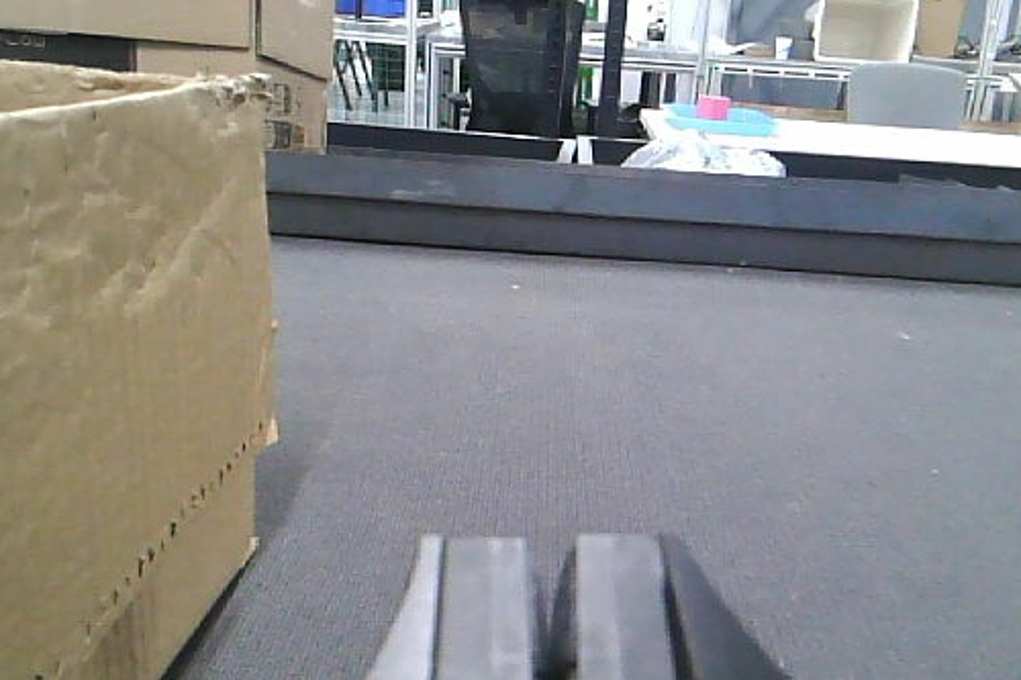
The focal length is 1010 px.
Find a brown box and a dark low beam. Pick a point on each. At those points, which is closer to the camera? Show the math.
Brown box: at (70, 411), depth ≈ 26.0 cm
Dark low beam: at (754, 217), depth ≈ 96.8 cm
Depths: 26.0 < 96.8
Closer: brown box
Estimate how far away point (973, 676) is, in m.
0.39
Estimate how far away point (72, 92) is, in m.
0.39
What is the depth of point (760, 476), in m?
0.54
